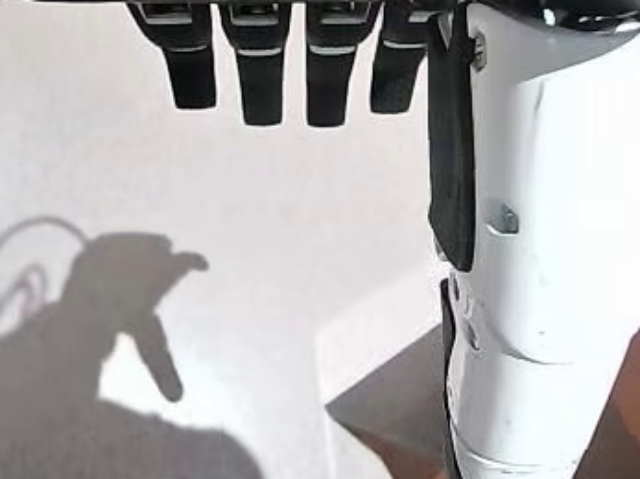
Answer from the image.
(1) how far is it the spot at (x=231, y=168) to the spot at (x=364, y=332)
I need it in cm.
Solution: Straight line: 21.6 centimeters.
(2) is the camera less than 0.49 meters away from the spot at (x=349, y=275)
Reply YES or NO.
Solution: NO
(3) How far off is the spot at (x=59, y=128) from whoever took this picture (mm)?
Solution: 583 millimeters.
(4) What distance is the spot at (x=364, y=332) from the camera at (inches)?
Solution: Somewhere near 24.7 inches.
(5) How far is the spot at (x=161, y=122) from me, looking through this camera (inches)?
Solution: I'd estimate 23.6 inches.
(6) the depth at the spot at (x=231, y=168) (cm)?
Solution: That's 61.0 centimeters.
